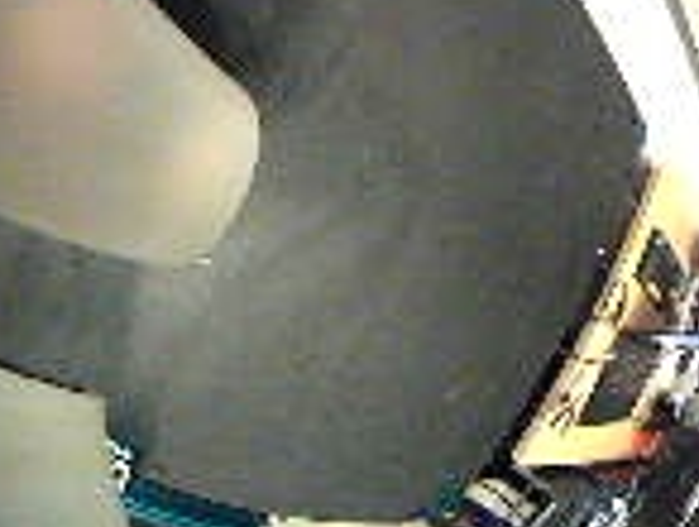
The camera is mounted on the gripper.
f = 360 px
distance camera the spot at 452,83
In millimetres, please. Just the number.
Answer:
370
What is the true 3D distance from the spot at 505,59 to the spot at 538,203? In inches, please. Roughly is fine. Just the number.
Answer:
9
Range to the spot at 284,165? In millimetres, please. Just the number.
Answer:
348
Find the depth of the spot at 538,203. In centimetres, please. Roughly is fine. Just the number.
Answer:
48
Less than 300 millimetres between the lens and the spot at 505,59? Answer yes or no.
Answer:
No.
